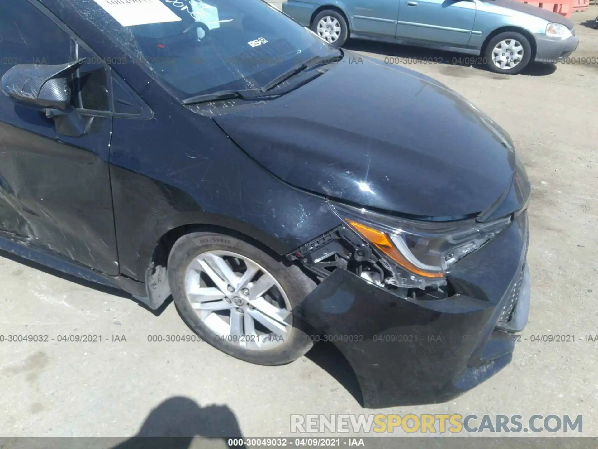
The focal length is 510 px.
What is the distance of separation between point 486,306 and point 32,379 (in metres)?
2.14

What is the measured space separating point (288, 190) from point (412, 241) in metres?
0.53

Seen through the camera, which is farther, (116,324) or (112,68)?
(116,324)

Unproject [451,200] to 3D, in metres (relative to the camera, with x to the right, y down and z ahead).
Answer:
(0.63, -0.10, 2.11)

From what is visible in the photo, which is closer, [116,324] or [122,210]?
[122,210]

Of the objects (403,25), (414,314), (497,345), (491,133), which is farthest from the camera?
(403,25)

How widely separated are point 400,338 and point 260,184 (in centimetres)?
83

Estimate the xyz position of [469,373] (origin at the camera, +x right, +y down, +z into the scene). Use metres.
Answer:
(0.74, 0.64, 2.20)

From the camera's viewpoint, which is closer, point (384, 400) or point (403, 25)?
point (384, 400)

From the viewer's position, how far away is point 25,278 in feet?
10.1

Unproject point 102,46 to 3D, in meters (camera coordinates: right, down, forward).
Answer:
(-0.85, -0.77, 2.21)

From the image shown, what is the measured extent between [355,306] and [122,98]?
1333 millimetres

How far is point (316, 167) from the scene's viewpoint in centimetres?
206

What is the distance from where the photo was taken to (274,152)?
210cm

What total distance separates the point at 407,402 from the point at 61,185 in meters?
1.87

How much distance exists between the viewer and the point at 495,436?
7.57ft

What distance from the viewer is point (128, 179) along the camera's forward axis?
87.0 inches

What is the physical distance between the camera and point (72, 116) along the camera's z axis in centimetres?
228

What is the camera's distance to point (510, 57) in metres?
7.42

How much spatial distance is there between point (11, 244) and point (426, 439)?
93.0 inches

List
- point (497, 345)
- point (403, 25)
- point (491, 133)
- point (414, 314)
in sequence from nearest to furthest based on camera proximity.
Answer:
point (414, 314) → point (497, 345) → point (491, 133) → point (403, 25)

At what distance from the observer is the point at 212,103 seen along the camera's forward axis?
7.45 ft

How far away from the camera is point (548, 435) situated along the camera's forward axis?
91.3 inches
